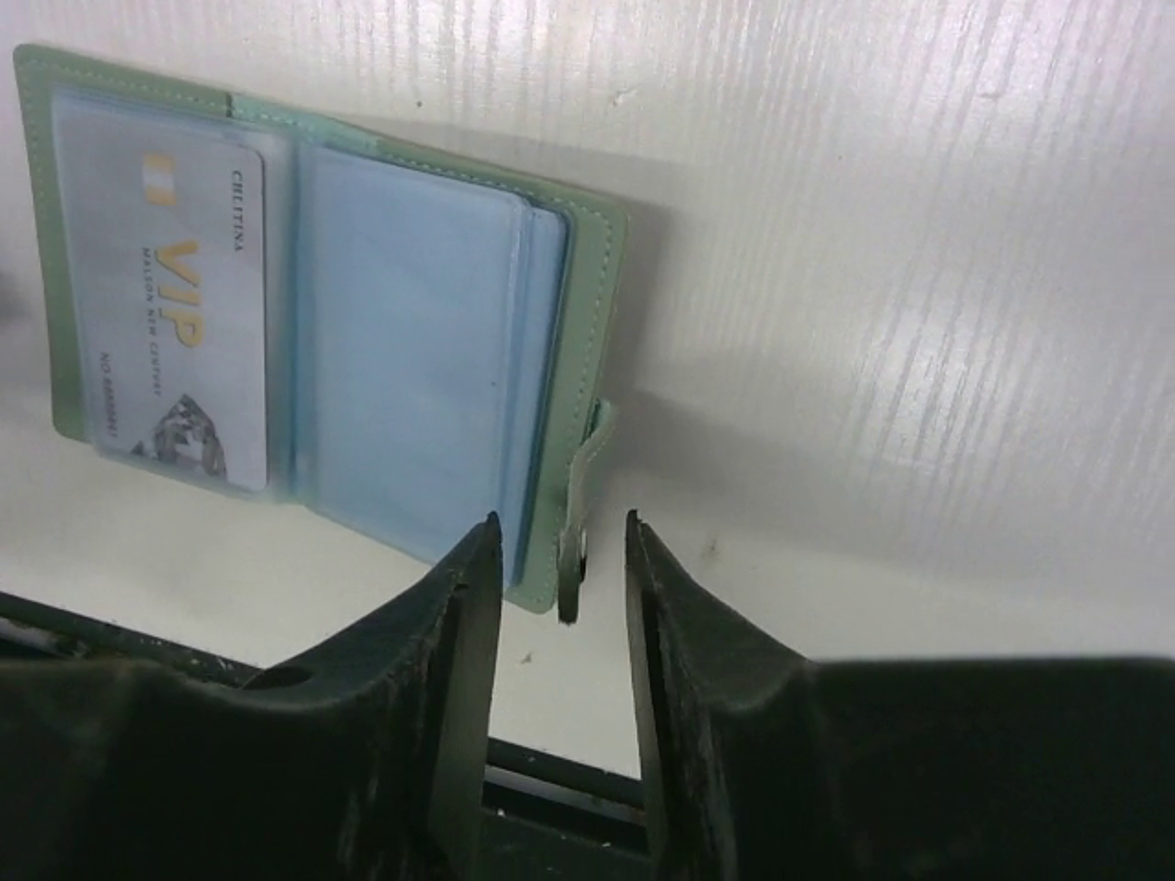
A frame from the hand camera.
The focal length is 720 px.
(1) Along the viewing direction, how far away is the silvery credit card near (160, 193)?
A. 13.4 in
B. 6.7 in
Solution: B.
